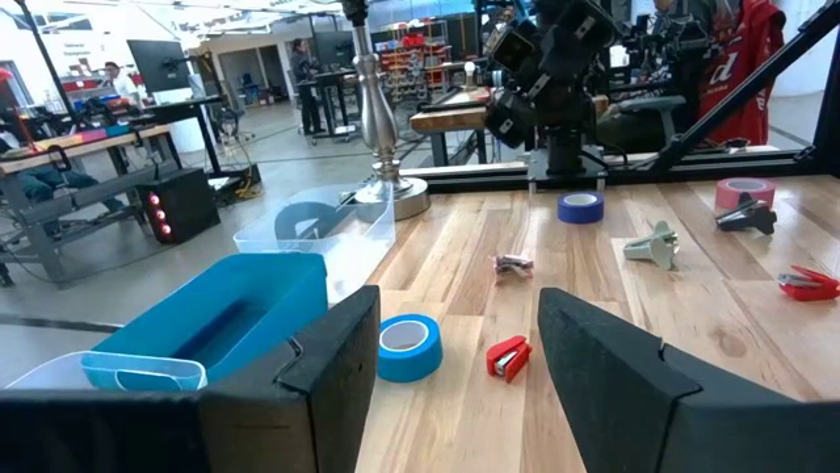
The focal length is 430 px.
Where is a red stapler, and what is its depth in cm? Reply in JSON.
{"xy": [508, 354], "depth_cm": 35.0}
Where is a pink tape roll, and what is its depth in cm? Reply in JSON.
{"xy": [759, 188], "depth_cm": 51.6}
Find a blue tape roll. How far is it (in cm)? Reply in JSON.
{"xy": [410, 333], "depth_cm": 37.9}
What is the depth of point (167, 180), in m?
3.290
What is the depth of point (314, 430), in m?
0.062
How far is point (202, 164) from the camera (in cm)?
458.4
